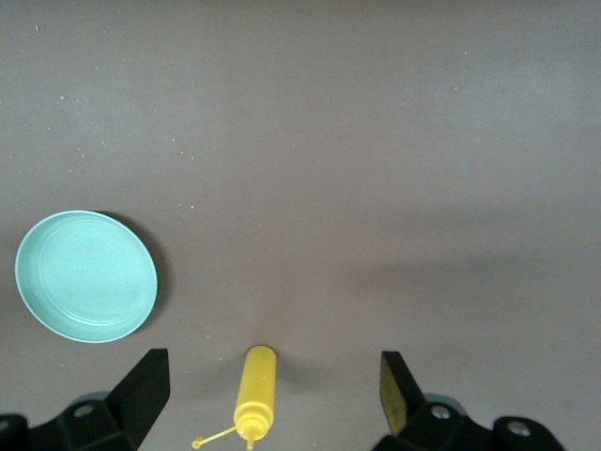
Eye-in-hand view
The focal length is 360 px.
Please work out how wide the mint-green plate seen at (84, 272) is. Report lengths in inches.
about 7.9 in

